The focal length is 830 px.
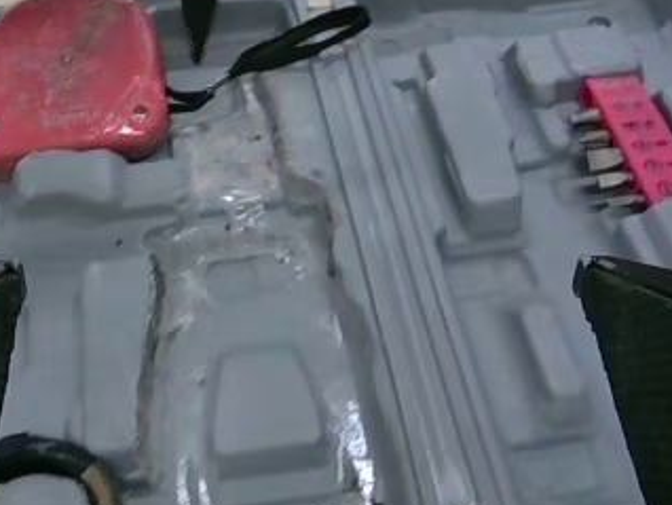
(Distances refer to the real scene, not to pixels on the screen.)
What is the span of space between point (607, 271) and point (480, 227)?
0.12 m

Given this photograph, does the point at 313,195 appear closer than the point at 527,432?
No

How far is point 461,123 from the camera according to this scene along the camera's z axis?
0.24m

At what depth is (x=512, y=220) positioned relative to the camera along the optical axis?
0.749 ft

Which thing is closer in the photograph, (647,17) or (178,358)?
(178,358)

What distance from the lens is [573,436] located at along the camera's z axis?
0.648 feet

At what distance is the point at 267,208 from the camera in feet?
0.78

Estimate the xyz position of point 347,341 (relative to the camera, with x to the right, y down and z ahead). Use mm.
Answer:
(2, 23, 216)

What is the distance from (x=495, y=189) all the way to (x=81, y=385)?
121mm

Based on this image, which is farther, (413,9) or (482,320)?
(413,9)

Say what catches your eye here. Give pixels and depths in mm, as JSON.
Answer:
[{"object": "red tape measure", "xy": [68, 85], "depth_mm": 250}, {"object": "pink bit holder", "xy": [641, 140], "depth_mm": 243}]

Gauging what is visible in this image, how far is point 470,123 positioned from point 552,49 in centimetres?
4.5

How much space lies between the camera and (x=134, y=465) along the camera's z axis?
195mm

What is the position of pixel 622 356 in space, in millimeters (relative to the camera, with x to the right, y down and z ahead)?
(32, 12, 98)

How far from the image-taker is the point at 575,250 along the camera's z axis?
0.746 ft

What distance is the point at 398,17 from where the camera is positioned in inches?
10.99

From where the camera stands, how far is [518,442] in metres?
0.20
